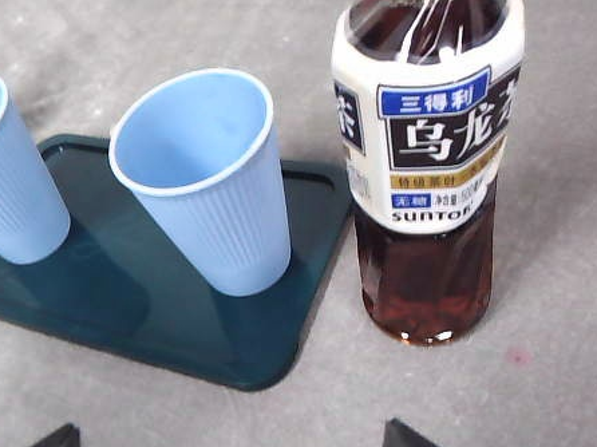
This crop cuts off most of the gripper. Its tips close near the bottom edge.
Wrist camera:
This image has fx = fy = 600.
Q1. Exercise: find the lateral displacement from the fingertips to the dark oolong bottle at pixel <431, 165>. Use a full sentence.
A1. The lateral shift required before the jaws line up with the dark oolong bottle at pixel <431, 165> is 68 millimetres right.

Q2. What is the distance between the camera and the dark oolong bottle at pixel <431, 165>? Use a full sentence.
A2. As far as I can tell, the dark oolong bottle at pixel <431, 165> is 204 millimetres from the camera.

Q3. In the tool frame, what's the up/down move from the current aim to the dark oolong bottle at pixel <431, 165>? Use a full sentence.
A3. Viewed through the wrist-mounted camera, the dark oolong bottle at pixel <431, 165> is displaced vertically from the gripper's boresight by 40 millimetres up.

